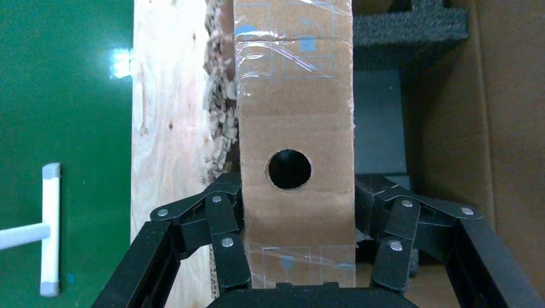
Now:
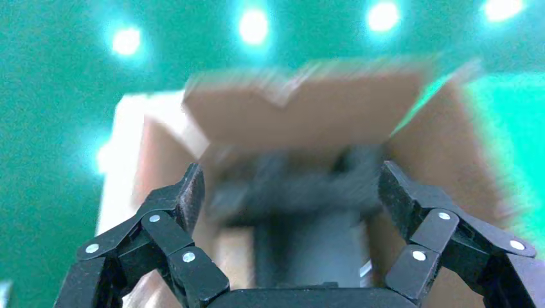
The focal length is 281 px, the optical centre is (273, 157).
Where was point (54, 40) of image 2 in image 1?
out of view
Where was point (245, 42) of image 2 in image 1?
out of view
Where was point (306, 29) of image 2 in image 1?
out of view
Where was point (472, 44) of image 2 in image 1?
out of view
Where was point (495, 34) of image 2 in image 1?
out of view
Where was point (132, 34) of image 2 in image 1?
out of view
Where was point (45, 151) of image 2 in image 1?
out of view
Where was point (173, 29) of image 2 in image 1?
out of view
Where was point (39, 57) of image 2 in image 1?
out of view
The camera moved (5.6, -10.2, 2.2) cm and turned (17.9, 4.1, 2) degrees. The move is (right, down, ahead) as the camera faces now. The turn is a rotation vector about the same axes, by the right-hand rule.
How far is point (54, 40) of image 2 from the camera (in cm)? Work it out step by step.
Match in image 1: out of view, so can't triangulate
Estimated depth ≈ 49.6 cm
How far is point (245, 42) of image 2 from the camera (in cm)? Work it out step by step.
Match in image 1: out of view, so can't triangulate
Estimated depth ≈ 48.9 cm
